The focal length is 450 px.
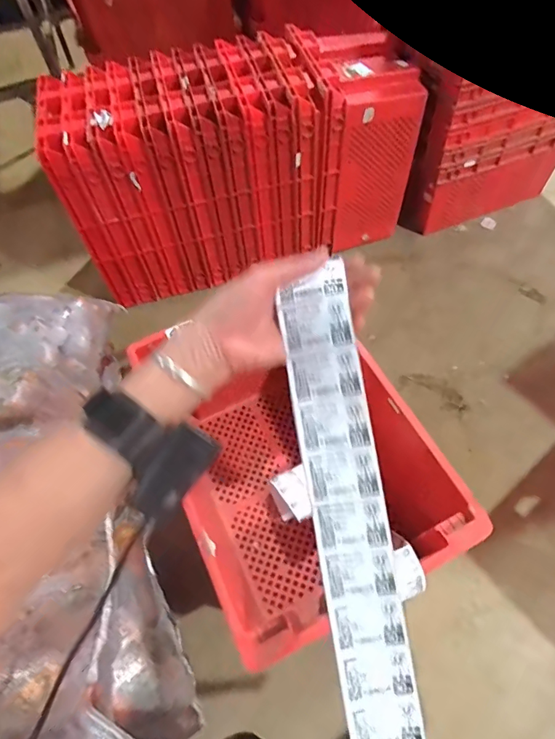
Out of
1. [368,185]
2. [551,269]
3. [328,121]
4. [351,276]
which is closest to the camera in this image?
[351,276]

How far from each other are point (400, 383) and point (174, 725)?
3.479 feet

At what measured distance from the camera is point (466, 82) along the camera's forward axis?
4.234 ft

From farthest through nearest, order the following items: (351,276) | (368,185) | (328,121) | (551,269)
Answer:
(551,269) → (368,185) → (328,121) → (351,276)

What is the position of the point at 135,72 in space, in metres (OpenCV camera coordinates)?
(-0.440, -0.917, 1.394)

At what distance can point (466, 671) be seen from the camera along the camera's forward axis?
1.028 m

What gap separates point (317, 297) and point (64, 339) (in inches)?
34.60

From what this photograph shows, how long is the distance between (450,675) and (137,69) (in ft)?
6.129

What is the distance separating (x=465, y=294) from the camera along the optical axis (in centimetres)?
160.7

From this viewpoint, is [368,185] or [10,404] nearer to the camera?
[10,404]

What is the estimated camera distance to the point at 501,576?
1.088m

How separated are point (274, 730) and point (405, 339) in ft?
3.679

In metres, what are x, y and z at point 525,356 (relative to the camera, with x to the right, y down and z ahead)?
(0.814, -0.041, 1.484)

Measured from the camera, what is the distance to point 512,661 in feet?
3.318

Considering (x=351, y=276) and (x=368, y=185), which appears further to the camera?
(x=368, y=185)

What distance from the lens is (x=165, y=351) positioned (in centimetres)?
36.1

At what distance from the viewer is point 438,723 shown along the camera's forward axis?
100.4 centimetres

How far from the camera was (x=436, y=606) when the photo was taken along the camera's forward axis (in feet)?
3.578

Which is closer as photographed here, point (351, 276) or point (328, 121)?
point (351, 276)

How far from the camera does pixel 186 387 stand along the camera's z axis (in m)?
0.356

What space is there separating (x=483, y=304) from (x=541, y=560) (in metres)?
0.844

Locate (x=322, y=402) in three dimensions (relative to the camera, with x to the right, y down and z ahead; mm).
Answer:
(37, 27, 374)

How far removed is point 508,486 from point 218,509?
32.68 inches
